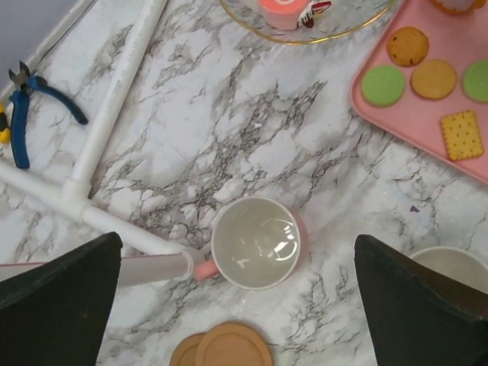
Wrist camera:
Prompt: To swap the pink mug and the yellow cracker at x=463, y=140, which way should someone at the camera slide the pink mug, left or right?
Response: Right.

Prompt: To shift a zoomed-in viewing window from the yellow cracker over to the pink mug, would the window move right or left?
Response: Left.

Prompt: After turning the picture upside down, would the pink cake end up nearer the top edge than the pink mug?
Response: No.

